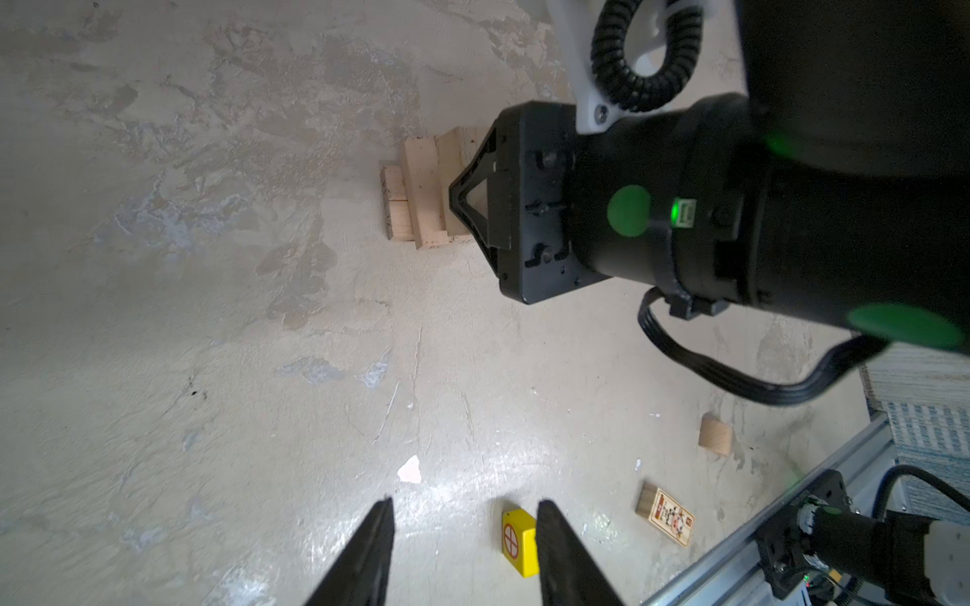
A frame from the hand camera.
Give me the range from the camera to the yellow red-lettered block.
A: 13.2 cm B: 43.9 cm C: 7.2 cm D: 24.1 cm
Answer:
D: 24.1 cm
how far sideways is the yellow red-lettered block from the tool tip
A: 4.1 cm to the right B: 4.1 cm to the left
Answer:
A: 4.1 cm to the right
you need to point at the yellow red-lettered block - up or down in your camera picture?
A: up B: down
Answer:
B: down
